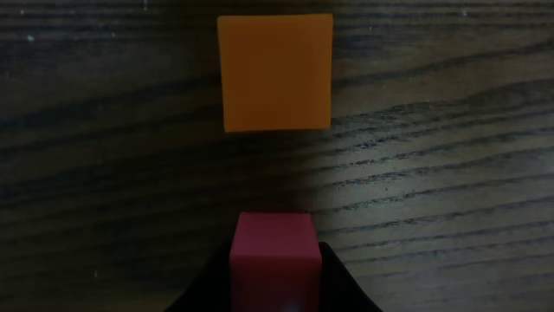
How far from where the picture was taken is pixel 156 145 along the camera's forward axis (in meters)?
0.094

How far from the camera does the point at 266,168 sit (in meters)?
0.097

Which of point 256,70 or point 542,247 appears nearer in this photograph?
point 256,70

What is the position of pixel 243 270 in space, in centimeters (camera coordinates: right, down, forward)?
(-0.7, 3.1, 7.6)

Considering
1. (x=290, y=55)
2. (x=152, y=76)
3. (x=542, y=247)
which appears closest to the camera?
(x=290, y=55)

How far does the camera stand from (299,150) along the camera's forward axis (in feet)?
0.314

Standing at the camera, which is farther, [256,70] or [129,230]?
[129,230]

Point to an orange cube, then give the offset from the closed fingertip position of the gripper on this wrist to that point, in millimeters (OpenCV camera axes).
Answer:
(276,71), offset (1, -55, -34)

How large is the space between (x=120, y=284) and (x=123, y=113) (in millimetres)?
66

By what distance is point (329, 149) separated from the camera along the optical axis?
0.096 metres

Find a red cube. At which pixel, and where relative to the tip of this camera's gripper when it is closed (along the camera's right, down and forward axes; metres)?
(274, 241), offset (0.001, -0.011, -0.014)

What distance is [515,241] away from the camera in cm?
10.8

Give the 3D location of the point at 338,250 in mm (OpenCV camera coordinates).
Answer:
(26, 36, 106)

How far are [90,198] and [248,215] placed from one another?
0.056 meters

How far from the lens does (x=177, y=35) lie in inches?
3.36

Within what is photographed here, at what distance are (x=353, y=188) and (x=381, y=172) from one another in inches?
0.44

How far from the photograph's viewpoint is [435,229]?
0.105 m

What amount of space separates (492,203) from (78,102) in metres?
0.149

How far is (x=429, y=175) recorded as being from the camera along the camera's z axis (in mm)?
99
